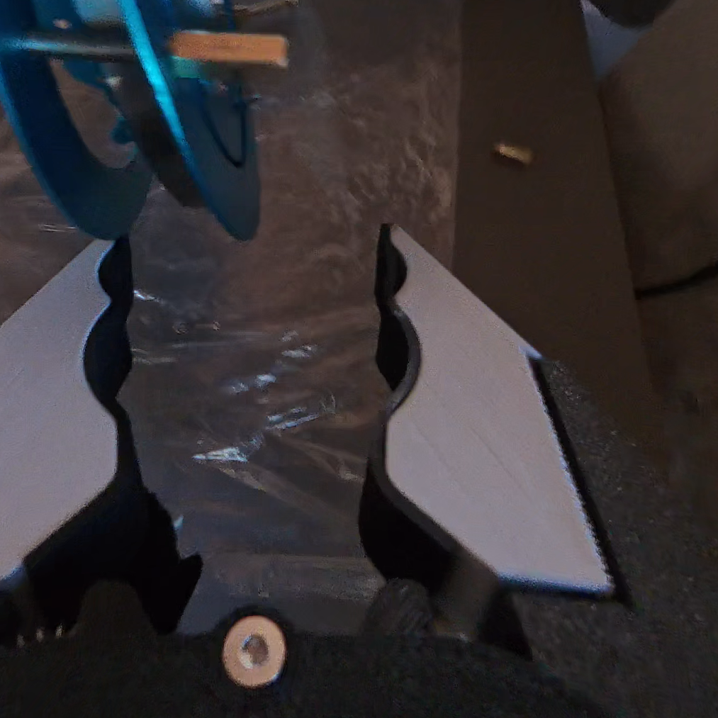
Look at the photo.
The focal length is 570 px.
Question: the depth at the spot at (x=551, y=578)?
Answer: Maybe 7.0 cm.

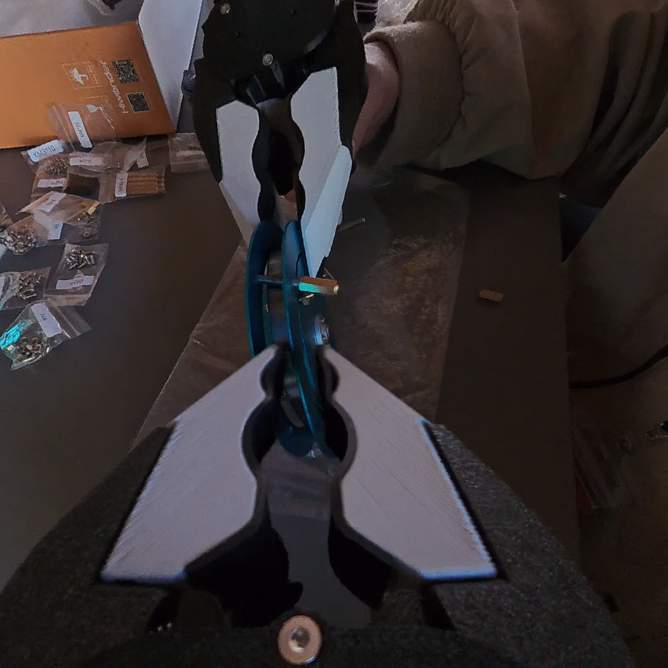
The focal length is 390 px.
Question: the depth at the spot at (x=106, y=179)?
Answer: Maybe 37.0 cm.

